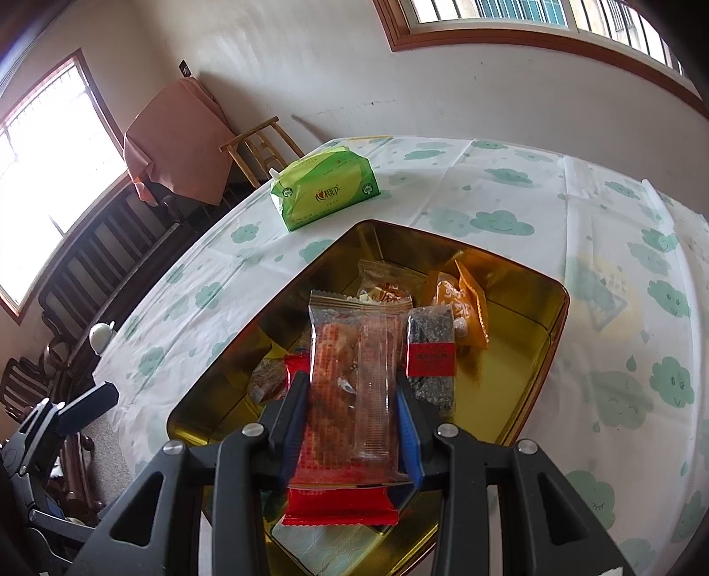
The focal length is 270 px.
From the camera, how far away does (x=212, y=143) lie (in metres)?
1.635

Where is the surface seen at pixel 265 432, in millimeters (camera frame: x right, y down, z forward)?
(-26, 40, 76)

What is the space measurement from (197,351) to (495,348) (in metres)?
0.287

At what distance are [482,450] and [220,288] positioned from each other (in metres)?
0.337

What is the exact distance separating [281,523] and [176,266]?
18.54 inches

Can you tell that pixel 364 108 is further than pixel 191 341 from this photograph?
Yes

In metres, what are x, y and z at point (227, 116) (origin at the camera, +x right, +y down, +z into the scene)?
(-0.978, -1.521, 1.635)

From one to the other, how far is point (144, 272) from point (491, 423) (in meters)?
2.227

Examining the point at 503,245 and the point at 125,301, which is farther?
the point at 125,301

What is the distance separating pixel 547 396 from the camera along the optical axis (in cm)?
13.6

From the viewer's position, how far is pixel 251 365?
0.657ft

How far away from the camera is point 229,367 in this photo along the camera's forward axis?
18.6 cm

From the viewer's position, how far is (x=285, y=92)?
4.023 ft

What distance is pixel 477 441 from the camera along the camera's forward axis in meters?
0.071

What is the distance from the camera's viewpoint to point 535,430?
0.416 ft

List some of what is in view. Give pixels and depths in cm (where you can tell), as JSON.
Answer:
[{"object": "red label", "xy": [388, 288], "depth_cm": 20.0}, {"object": "orange pack", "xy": [461, 310], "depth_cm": 15.7}, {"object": "gold tin", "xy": [532, 355], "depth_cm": 15.7}, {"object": "red wrapper", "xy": [337, 510], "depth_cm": 11.0}, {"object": "red band", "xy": [432, 355]}, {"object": "desk", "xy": [621, 266]}]

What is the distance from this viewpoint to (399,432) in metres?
0.099

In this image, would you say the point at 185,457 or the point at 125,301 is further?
the point at 125,301
